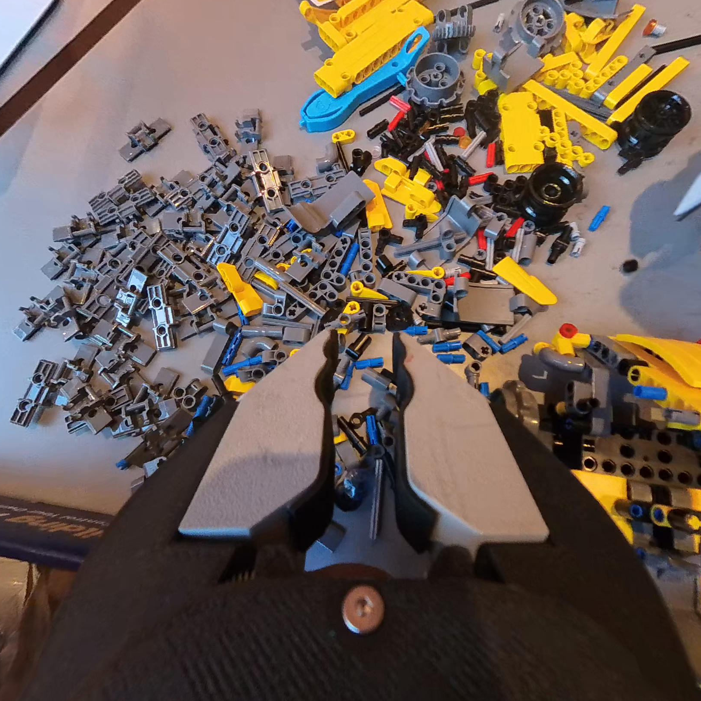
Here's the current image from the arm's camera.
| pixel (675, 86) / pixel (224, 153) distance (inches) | 12 |
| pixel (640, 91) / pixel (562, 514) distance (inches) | 12 |
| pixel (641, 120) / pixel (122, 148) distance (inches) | 13 |
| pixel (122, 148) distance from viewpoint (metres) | 0.25 |
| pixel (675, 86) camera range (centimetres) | 23 |
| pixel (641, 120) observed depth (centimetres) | 21 |
